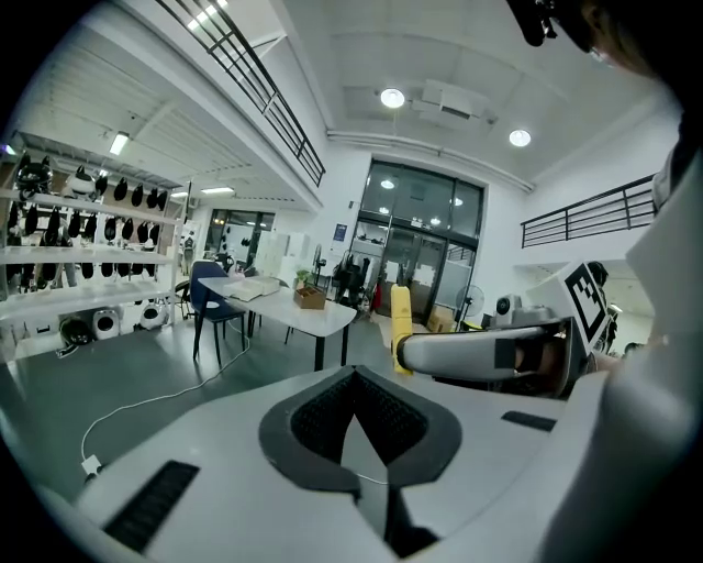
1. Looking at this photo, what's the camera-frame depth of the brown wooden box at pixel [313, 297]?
1.06 m
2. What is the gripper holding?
The gripper doesn't appear to be holding anything.
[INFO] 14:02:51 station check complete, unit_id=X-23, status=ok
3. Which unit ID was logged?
The logged unit ID is X-23.
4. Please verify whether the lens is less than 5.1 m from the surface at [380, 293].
yep
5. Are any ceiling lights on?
Yes, several ceiling lights are on.
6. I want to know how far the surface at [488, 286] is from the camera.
3.63 m
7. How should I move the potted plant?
Hold it by its container, keep it upright and avoid squeezing the leaves.
